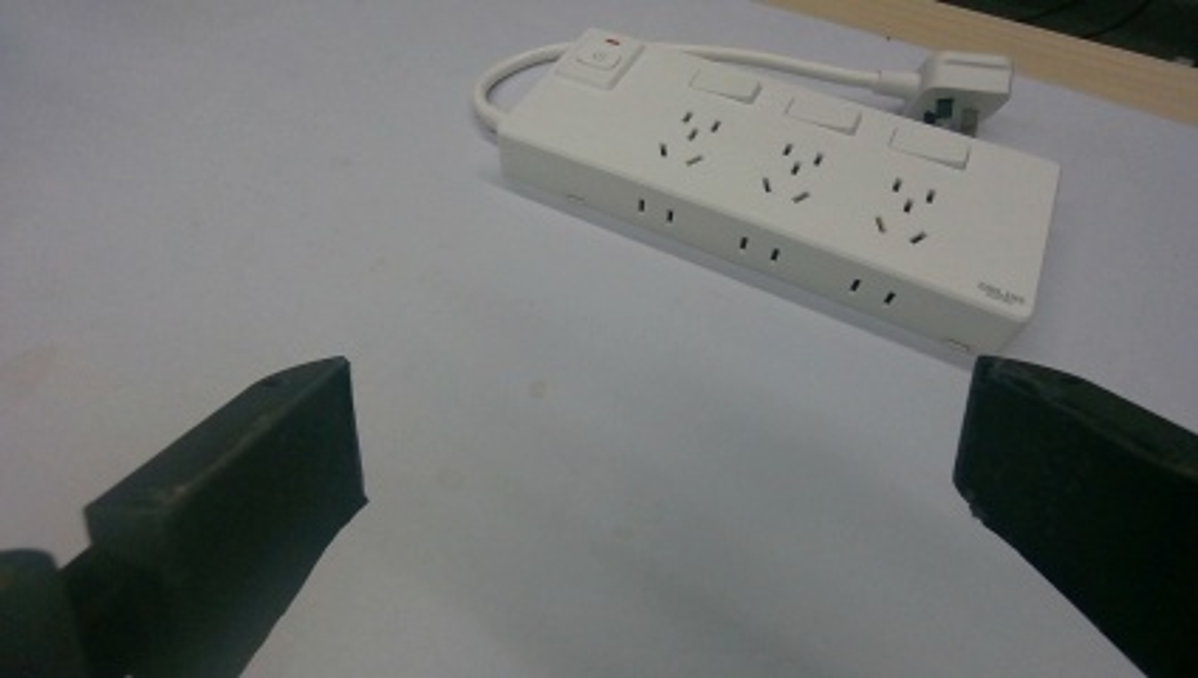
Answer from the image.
| the white power strip observed depth | 0.228 m |
| the white power strip length estimate | 0.211 m |
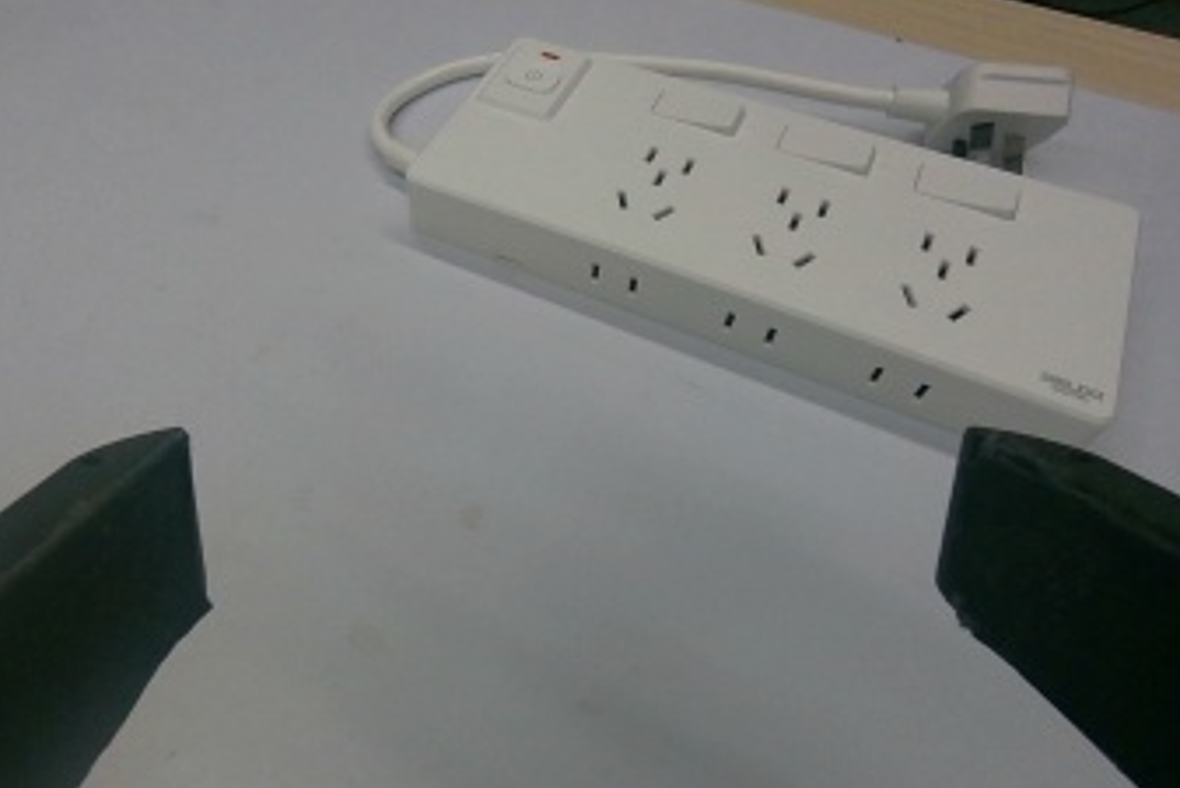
| the white power strip observed depth | 0.219 m |
